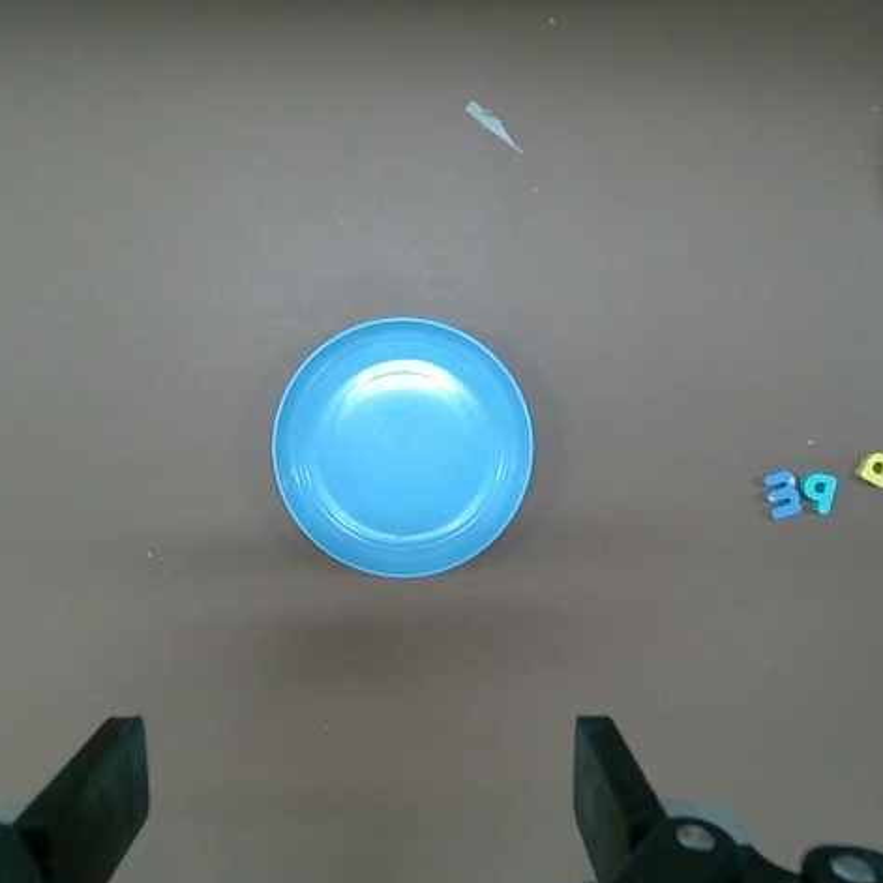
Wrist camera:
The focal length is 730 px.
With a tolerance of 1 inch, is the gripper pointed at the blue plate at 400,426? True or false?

False.

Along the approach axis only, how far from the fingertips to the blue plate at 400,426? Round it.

Around 41 centimetres to go.

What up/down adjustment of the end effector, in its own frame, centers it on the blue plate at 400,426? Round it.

It's 5 centimetres up.

